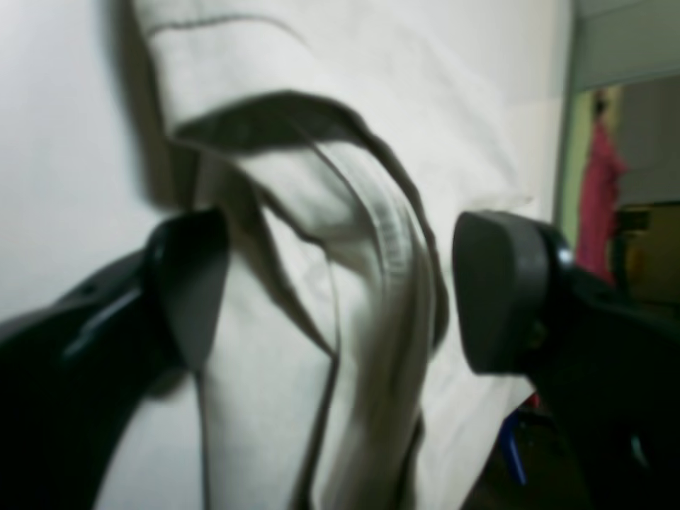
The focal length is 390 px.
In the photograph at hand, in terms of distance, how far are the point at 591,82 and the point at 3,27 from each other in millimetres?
721

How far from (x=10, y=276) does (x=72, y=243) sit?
0.01m

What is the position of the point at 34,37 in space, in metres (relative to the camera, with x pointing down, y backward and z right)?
(-0.045, -0.079, -0.063)

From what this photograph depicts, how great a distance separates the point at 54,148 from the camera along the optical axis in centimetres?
8.3

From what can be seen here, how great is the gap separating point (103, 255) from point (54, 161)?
0.02 meters

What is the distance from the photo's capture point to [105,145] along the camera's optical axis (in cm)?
9.0

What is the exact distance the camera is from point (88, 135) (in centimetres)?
8.7

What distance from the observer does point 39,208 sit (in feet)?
0.27

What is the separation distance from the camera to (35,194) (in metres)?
0.08

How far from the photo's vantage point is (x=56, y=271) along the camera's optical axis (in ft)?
0.27

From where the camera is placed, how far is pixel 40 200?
0.08 metres

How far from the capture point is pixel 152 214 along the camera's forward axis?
95 millimetres

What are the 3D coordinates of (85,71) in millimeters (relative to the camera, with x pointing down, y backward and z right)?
(-41, -86, -57)

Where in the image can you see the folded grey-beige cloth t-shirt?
(336,213)

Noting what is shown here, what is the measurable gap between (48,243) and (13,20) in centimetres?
4.5
